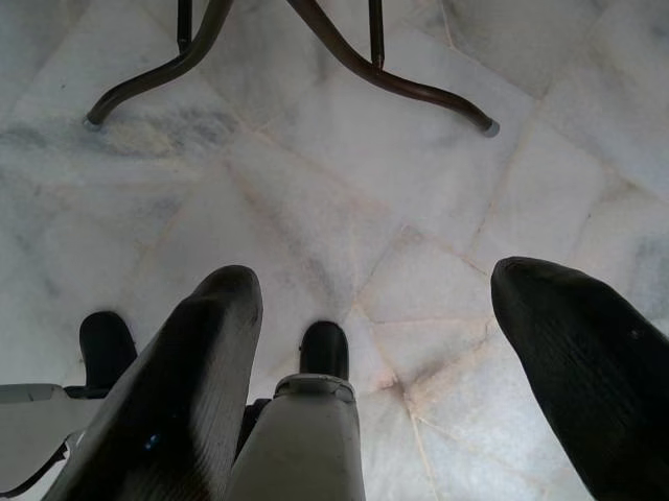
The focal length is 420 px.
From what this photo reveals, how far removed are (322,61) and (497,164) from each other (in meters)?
0.32

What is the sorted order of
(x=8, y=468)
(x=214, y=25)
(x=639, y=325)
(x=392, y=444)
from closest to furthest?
(x=639, y=325)
(x=8, y=468)
(x=214, y=25)
(x=392, y=444)

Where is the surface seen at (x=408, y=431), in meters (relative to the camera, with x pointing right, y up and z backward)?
(0.104, -0.271, -0.616)

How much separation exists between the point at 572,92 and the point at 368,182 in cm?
37.0

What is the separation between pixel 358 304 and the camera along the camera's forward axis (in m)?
0.63

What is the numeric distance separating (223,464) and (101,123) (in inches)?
28.29

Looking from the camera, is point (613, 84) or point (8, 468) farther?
point (613, 84)

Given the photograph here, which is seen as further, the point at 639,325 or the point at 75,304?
the point at 75,304

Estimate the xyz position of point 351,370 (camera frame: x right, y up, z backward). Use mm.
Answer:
(22, -183, -623)

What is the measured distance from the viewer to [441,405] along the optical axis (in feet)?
2.04

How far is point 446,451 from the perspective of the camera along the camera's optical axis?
0.61 m

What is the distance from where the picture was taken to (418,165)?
2.170 ft

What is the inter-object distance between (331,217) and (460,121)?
0.849 feet

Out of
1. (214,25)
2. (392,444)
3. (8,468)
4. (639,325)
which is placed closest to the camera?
(639,325)

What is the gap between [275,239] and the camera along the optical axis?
642mm

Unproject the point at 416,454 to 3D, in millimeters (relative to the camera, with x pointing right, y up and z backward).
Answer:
(116, -303, -613)

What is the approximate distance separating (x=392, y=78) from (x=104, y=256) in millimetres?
492

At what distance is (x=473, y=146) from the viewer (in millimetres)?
668

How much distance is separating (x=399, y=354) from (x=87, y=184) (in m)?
0.55

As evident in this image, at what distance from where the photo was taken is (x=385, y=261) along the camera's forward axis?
64.3cm

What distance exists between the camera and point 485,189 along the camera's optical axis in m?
0.66

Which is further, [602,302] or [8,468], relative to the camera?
[8,468]

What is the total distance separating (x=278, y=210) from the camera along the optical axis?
2.123ft
